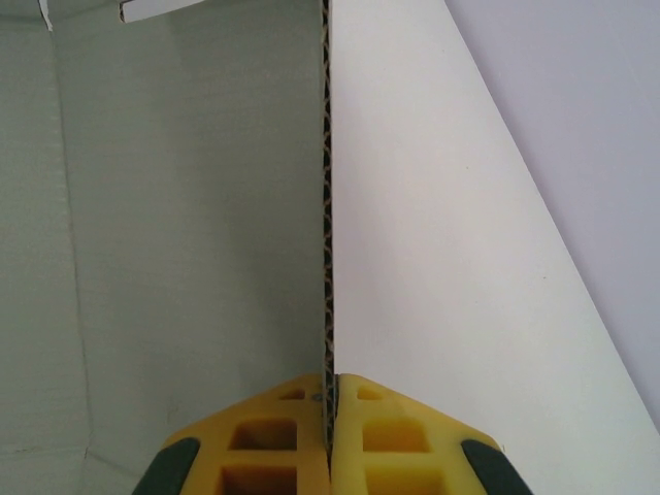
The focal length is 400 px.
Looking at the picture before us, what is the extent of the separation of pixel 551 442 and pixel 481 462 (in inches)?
13.89

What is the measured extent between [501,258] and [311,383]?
329 mm

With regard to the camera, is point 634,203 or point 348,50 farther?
point 634,203

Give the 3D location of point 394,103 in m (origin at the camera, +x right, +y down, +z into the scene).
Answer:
(0.054, -0.123, 0.346)

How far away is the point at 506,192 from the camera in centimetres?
40.8

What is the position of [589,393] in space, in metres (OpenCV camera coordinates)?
(0.254, 0.145, 0.394)

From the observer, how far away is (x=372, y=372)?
0.846 feet

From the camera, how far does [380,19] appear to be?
36.9 cm

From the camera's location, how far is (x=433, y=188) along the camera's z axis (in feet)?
1.128

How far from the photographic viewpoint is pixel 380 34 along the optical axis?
0.362 metres

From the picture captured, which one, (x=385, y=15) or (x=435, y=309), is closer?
(x=435, y=309)

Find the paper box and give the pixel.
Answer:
(186,227)

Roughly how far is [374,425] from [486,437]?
0.061 ft

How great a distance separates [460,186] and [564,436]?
241 mm

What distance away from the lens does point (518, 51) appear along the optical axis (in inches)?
16.56

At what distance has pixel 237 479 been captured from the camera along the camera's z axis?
0.060 metres

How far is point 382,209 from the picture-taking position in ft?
0.992

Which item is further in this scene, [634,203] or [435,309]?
[634,203]
